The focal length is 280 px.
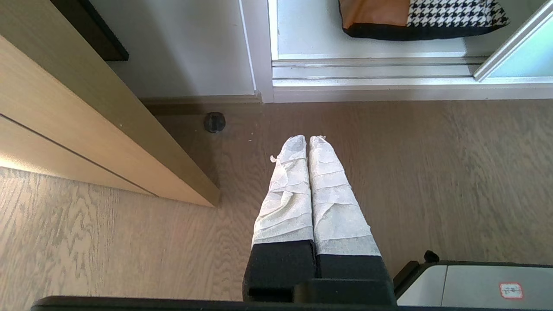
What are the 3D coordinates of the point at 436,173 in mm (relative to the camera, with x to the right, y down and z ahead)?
(431, 36, 756)

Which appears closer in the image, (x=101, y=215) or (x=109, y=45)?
(x=109, y=45)

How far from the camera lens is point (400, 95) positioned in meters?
0.815

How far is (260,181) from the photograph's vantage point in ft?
2.482

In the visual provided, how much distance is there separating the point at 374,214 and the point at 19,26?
72.0cm

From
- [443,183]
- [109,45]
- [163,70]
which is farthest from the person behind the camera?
[443,183]

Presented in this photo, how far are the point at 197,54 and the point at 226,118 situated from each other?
0.795ft

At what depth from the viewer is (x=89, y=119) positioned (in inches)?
10.85

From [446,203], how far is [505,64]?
1.266 ft

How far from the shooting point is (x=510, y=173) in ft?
2.466

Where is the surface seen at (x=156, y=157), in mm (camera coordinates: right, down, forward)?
(-160, -3, 371)

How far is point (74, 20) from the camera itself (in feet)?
1.591

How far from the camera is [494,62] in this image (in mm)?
703

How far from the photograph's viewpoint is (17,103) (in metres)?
0.262

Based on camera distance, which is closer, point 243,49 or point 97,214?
point 243,49

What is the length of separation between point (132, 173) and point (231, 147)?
333mm

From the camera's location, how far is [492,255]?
2.233ft

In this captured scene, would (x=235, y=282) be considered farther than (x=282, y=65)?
No

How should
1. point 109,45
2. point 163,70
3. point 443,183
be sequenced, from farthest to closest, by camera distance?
point 443,183
point 163,70
point 109,45

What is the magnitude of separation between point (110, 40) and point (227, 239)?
0.499 m

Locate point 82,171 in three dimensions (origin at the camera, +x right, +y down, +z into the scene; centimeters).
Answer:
(-40.1, 2.4, 57.2)

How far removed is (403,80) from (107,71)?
0.736 meters

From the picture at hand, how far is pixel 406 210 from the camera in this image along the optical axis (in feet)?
2.372
